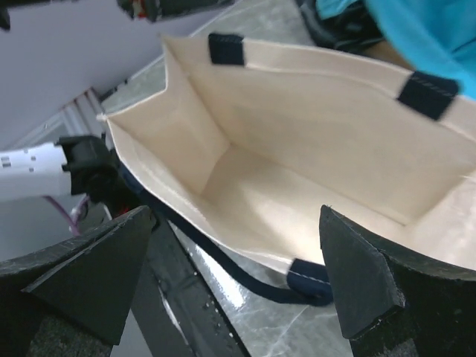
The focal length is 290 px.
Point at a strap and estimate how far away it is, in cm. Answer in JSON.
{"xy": [428, 93], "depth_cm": 22.6}
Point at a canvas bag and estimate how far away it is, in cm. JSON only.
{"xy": [262, 133], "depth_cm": 43.1}
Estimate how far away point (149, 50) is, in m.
0.69
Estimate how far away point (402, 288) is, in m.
0.07
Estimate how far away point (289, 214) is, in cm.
46.4
